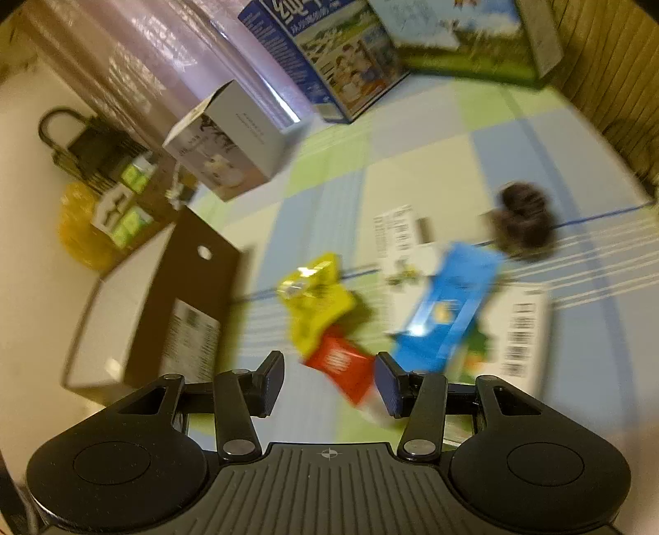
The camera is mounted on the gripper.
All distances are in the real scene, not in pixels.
direct distance the spot at pixel (x=232, y=54)–the spot at pixel (x=427, y=145) = 1308 mm
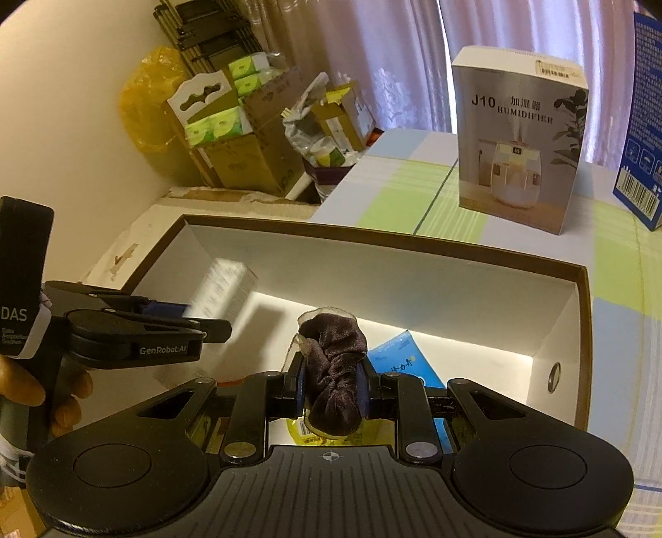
direct distance the spot at pixel (x=192, y=388)–the spot at pixel (x=537, y=352) = 240 mm
